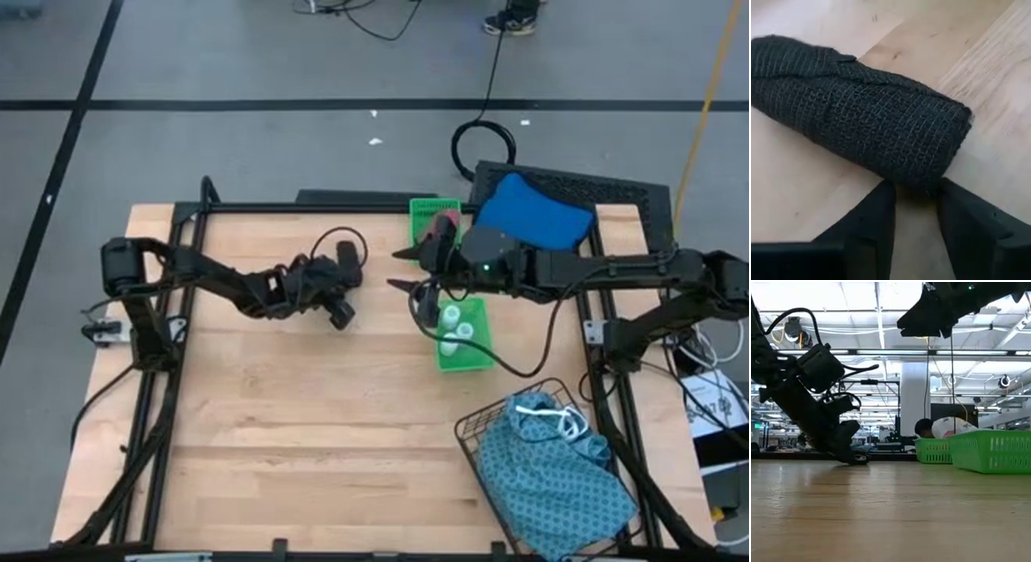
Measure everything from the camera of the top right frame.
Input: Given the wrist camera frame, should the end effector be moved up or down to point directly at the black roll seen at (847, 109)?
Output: up
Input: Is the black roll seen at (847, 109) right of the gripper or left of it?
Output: left
